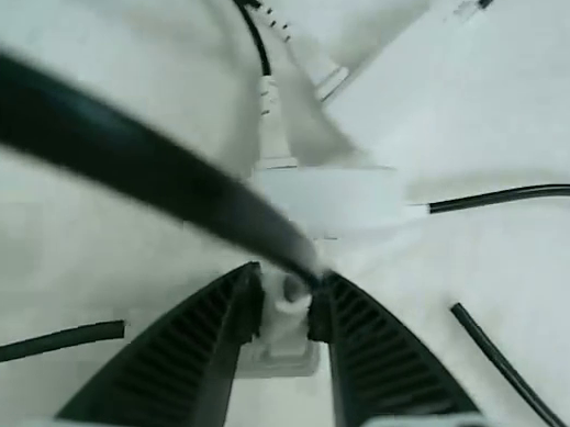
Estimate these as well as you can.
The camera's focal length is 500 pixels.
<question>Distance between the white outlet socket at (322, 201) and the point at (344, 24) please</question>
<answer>91 millimetres.</answer>
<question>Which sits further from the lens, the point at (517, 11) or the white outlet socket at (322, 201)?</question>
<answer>The point at (517, 11).</answer>
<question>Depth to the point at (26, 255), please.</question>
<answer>196 millimetres.</answer>
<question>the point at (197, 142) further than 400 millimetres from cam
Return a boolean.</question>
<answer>False</answer>
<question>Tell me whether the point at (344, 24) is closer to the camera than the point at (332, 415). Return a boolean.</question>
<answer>False</answer>
